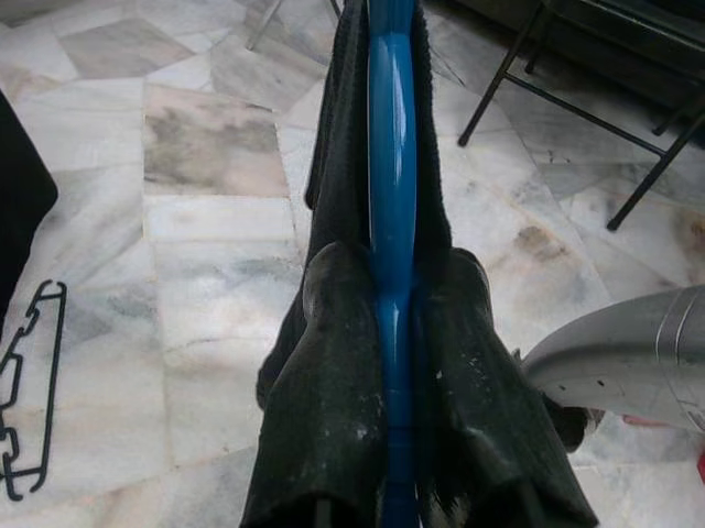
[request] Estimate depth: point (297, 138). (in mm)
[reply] 1040 millimetres.
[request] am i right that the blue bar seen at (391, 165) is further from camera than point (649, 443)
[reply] No.
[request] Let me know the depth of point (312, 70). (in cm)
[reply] 117.2 centimetres.
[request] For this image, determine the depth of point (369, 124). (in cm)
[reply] 8.4 centimetres.
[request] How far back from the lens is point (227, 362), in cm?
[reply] 76.2 centimetres.
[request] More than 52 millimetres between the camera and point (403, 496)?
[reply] Yes.
